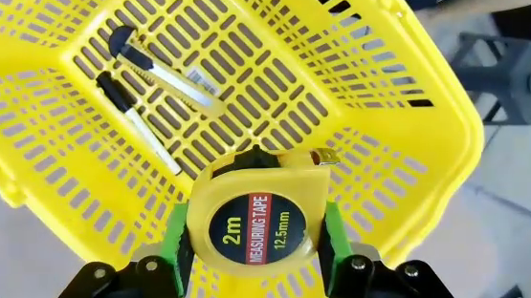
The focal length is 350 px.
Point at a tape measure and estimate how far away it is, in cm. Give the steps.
Location: (256, 206)
Edge pixels: (189, 207), (324, 214)
Span in pixels = √((324 - 189)² + (214 - 207)²) = 135 px
Real span ≈ 4.9 cm
Depth = focal length · real span / span in pixels = 350 · 4.9 / 135 = 12.7 cm
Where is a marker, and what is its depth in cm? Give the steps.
Location: (114, 91)
Edge pixels: (100, 75), (180, 170)
Span in pixels = √((180 - 100)² + (170 - 75)²) = 124 px
Real span ≈ 13.3 cm
Depth = focal length · real span / span in pixels = 350 · 13.3 / 124 = 37.5 cm
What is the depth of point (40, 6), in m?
0.250
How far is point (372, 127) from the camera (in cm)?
32.1
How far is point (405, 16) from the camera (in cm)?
19.1
